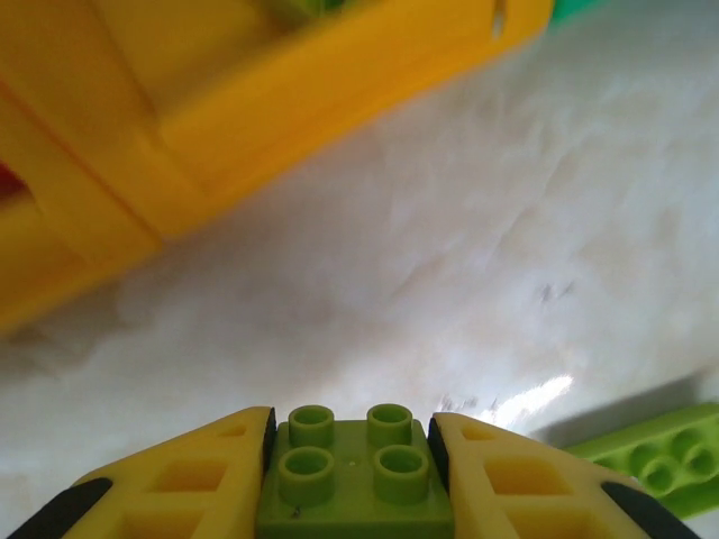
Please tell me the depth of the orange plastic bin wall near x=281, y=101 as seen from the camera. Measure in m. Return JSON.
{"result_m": 0.104}
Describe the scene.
A gripper with yellow fingers holds a green toy brick above a pale, mottled surface. An orange plastic structure fills the upper left, and another green plastic piece lies at the lower right.
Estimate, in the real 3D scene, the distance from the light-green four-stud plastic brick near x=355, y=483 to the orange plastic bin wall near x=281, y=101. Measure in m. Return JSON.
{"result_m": 0.084}
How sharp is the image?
Sharp up close, blurry background.
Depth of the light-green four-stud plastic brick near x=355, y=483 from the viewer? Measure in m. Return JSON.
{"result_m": 0.077}
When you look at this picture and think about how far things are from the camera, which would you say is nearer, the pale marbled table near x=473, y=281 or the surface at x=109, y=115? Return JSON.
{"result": "surface at x=109, y=115"}
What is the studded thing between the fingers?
It is a green toy building brick with four hollow round studs on top.
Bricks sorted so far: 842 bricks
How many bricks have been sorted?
So far, 842 bricks have been sorted.
